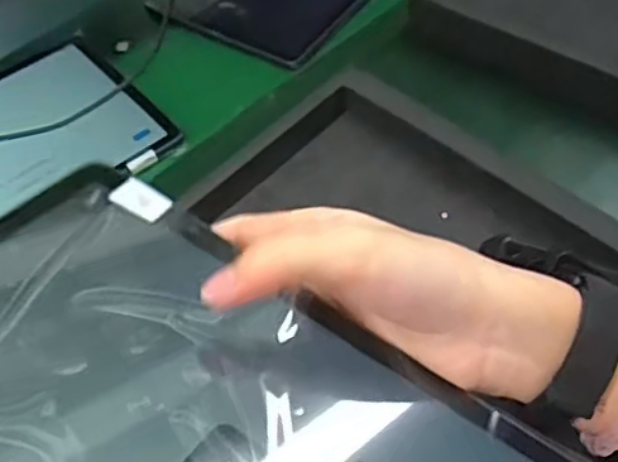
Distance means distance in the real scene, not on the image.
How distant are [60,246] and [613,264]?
0.286 metres

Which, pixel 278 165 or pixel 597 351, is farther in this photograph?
pixel 278 165

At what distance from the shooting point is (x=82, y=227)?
11.50 inches

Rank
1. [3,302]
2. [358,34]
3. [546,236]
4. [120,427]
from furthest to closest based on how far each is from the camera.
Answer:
[358,34] → [546,236] → [3,302] → [120,427]

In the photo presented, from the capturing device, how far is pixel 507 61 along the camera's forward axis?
52.0 cm

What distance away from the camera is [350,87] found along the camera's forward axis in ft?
1.672

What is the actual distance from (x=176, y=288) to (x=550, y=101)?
336mm

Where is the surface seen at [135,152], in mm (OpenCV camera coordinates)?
(-117, -55, 547)

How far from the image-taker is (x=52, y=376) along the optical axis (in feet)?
0.825

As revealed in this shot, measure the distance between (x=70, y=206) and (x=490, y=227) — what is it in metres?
0.250

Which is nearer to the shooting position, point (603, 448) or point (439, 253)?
point (439, 253)

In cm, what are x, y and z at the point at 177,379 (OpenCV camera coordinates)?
(-4.3, 5.0, 25.6)

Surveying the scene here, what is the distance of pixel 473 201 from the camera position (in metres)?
0.462

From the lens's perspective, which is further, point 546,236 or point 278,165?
point 278,165

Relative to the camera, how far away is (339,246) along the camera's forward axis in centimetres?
24.5

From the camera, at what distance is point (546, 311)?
258 mm

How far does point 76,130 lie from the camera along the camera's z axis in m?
0.571

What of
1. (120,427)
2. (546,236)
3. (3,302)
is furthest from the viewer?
(546,236)

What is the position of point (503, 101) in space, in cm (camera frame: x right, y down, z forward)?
(14.4, -9.6, 52.4)

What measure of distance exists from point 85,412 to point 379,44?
39.1 cm

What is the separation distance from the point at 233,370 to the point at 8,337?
0.234ft

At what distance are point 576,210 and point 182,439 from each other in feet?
0.939

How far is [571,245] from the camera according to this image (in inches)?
16.31
